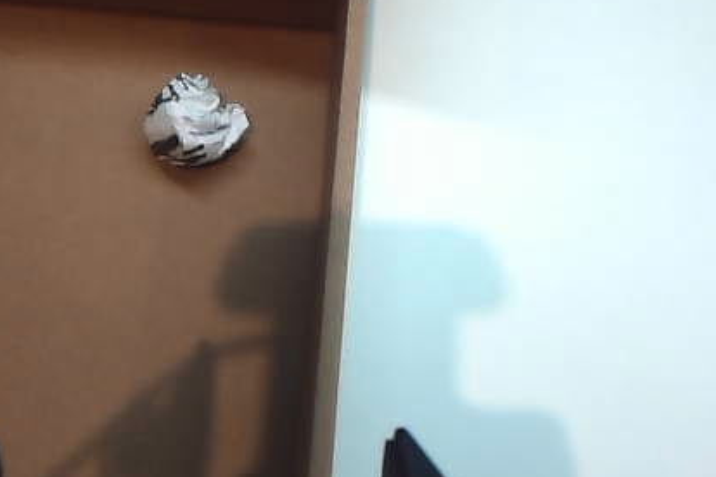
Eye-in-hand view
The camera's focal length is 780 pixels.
Determine whether the whitish paper ball at pixel (x=192, y=128) is narrower than 4.3 cm. yes
How far is the whitish paper ball at pixel (x=192, y=128) from where the picture was taken (centimetres)? 24.5 cm
